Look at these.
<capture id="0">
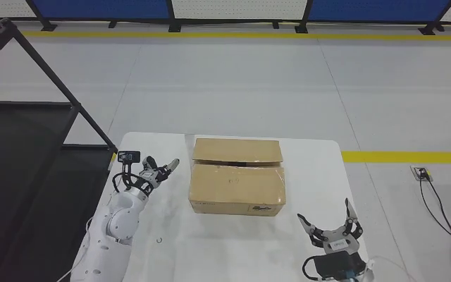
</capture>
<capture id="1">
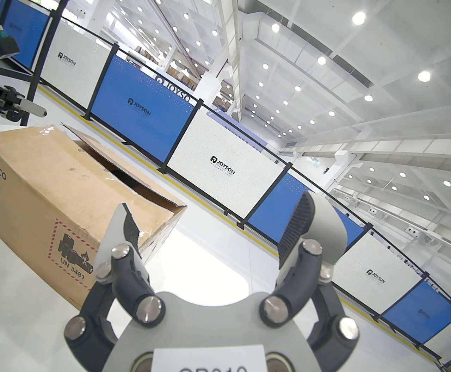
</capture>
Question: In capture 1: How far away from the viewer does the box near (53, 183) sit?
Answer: 24 centimeters.

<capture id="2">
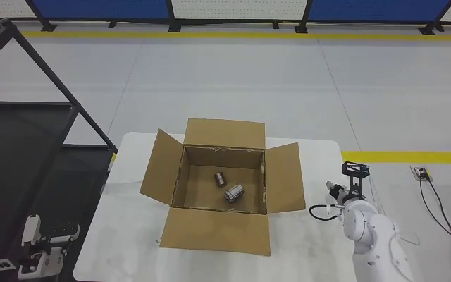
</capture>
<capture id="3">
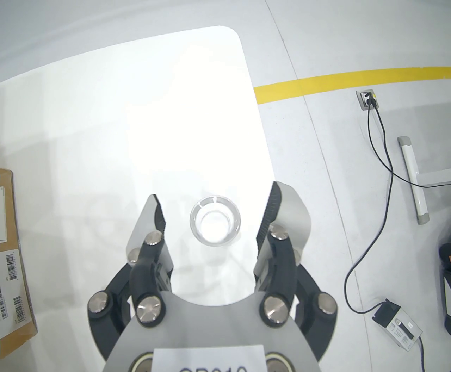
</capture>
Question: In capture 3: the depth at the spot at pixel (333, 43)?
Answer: 95 centimeters.

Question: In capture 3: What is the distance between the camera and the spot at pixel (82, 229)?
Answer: 21 centimeters.

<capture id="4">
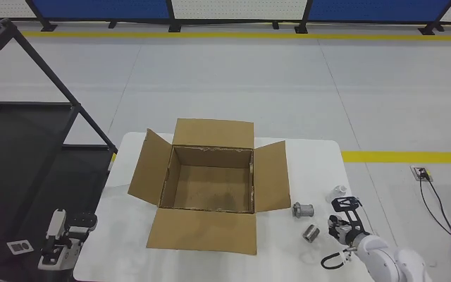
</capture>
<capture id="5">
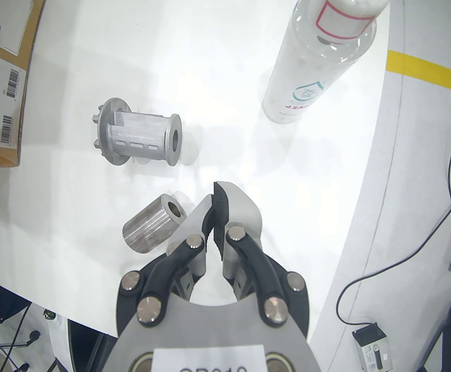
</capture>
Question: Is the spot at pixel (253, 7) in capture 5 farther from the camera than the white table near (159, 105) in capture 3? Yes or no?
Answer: No.

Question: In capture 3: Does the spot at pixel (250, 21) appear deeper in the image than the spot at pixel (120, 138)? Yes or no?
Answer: Yes.

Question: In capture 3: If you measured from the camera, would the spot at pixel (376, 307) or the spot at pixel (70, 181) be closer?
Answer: The spot at pixel (70, 181).

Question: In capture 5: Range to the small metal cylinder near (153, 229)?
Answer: 16 centimeters.

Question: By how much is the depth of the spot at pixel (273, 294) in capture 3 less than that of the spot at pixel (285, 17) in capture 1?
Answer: 409 centimeters.

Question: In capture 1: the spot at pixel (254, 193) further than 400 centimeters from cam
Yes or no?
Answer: No.

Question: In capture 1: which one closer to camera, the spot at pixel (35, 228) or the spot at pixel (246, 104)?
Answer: The spot at pixel (35, 228).

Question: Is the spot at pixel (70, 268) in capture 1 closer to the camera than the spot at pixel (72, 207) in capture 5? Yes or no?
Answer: No.

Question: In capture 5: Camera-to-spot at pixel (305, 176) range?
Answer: 17 centimeters.

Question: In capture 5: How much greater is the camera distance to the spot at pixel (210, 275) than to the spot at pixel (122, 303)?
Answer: 13 centimeters.

